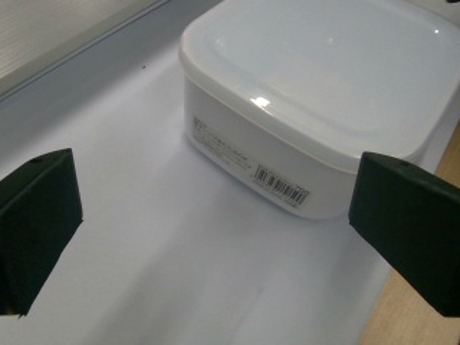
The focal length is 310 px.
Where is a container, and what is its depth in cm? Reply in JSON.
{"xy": [328, 92], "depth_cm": 13.1}
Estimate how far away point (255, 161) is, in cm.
15.1
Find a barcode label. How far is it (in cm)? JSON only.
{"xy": [281, 184], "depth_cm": 15.0}
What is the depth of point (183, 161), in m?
0.184
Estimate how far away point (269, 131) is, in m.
0.126
